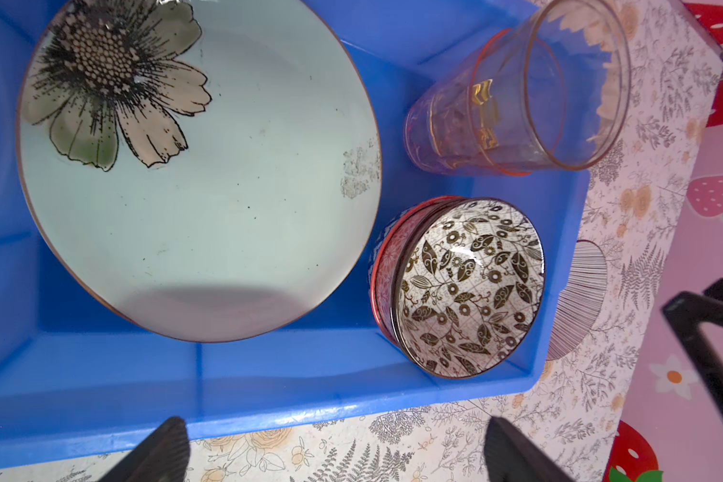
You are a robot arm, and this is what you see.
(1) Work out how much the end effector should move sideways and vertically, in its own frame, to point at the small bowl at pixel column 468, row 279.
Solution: Right 4.4 inches, then down 2.1 inches
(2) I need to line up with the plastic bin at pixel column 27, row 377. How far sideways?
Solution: Left 6.1 inches
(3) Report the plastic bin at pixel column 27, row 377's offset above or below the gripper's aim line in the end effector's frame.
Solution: Down 1.4 inches
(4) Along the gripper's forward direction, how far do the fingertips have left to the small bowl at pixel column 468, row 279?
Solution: About 6.6 inches
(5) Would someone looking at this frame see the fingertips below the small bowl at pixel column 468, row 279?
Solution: Yes
